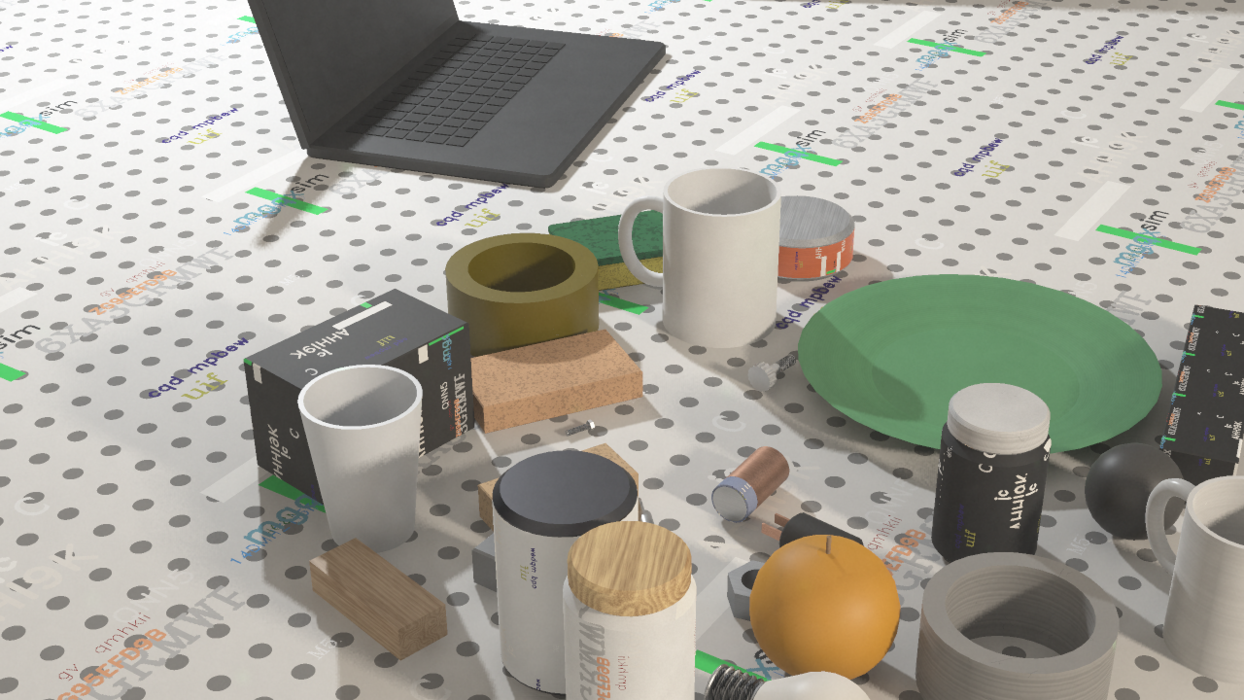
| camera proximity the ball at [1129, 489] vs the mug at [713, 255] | the ball |
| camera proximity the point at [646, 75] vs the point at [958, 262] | the point at [958, 262] |
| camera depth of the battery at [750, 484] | 103.9 centimeters |
